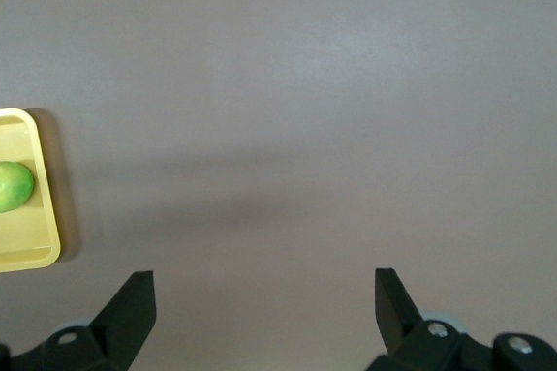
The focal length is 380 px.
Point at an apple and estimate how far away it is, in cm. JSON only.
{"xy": [2, 188], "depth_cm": 55.7}
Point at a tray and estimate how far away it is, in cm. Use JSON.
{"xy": [17, 250], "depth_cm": 63.0}
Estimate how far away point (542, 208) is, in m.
0.616
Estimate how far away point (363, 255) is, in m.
0.629
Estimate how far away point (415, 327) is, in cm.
10.9
